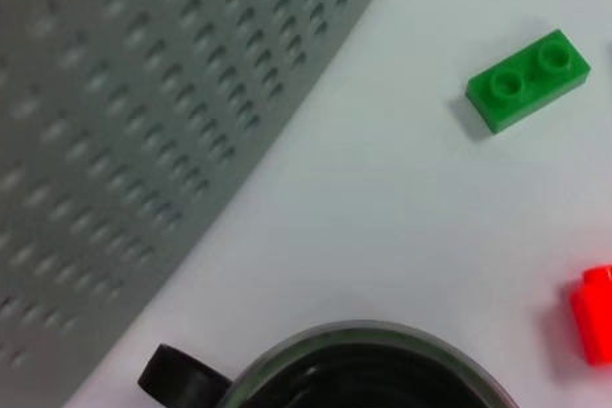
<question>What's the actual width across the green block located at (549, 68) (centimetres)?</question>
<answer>1.7 cm</answer>
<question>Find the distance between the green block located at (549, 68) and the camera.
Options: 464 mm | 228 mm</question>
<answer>228 mm</answer>
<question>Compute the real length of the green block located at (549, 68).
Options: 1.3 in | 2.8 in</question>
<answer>1.3 in</answer>
